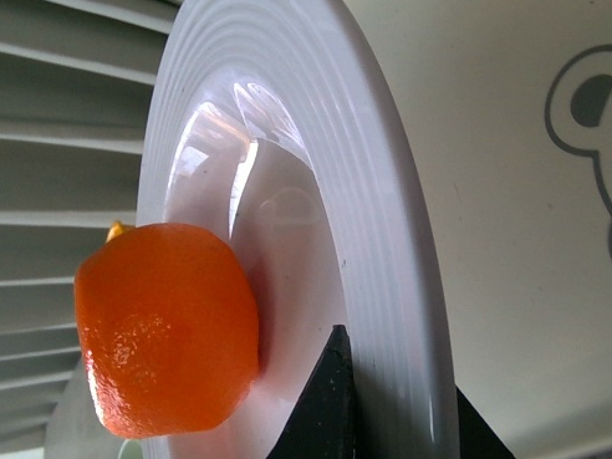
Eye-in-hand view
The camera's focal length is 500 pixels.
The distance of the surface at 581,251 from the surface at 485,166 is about five centimetres.
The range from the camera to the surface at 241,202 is eighteen centimetres.
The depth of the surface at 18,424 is one hundred twenty centimetres.
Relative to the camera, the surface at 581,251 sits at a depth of fifteen centimetres.
